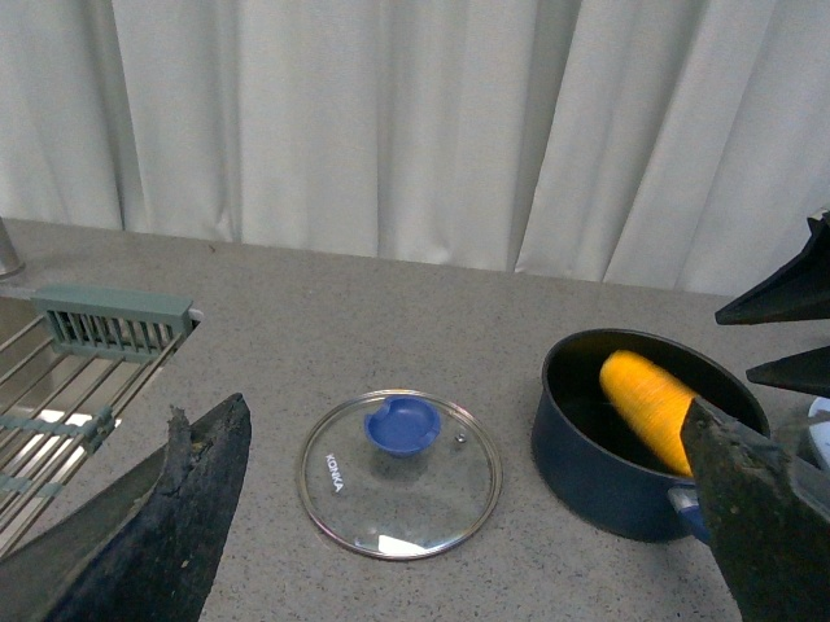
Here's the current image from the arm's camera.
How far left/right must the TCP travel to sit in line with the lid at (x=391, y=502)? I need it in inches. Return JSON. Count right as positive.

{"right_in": -1.1}

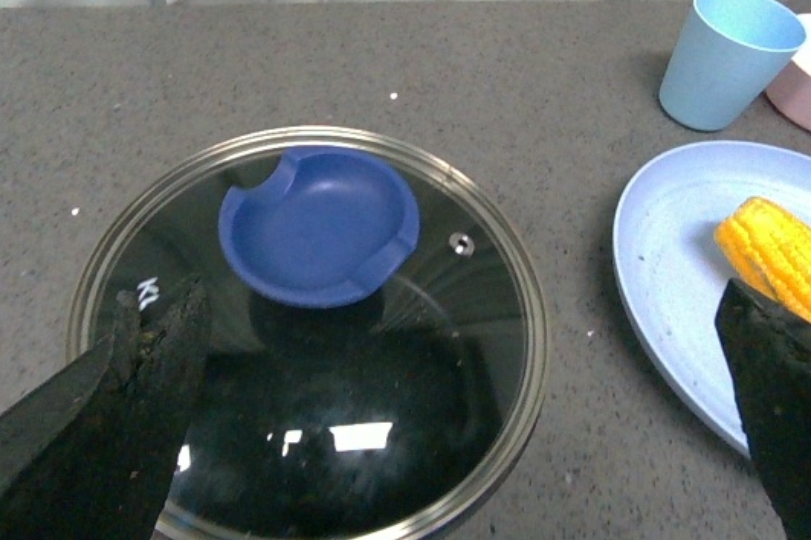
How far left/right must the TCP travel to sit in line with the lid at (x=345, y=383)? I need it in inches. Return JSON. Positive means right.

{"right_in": -1.2}

